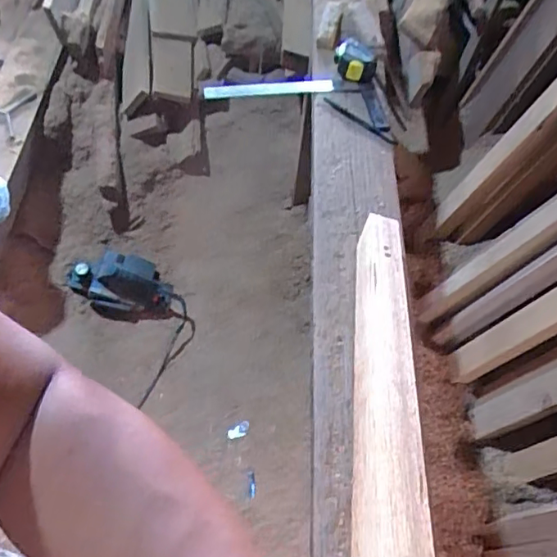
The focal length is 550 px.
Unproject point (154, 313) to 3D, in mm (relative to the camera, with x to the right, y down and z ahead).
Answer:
(-327, 92, 1457)

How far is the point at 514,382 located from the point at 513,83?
2.126 feet

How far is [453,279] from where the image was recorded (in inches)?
42.78

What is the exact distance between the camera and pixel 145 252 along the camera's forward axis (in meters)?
1.50

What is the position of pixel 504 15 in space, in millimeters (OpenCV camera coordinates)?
(464, -539, 1134)

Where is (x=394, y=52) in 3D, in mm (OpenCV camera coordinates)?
(224, -437, 1069)

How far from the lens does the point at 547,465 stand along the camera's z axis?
3.143ft

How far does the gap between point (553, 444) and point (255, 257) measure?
89.9cm

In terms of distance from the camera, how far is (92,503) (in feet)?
0.92

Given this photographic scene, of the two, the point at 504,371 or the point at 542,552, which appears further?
the point at 504,371

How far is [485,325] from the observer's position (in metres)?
1.03

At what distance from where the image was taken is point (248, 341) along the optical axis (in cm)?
150.9

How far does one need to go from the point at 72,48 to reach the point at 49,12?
9.4cm

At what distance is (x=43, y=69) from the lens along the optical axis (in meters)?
1.39

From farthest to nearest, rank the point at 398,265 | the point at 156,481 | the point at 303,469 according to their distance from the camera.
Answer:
the point at 303,469
the point at 398,265
the point at 156,481

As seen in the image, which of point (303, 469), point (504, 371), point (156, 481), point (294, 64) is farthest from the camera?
point (303, 469)

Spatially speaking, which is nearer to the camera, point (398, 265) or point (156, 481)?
point (156, 481)

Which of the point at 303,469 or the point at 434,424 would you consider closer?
the point at 434,424

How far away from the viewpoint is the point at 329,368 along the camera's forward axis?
672mm

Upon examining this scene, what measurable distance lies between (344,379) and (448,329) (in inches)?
20.46

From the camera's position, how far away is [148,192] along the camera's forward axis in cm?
153.7

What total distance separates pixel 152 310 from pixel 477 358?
2.697 feet

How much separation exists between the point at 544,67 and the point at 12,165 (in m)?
1.20
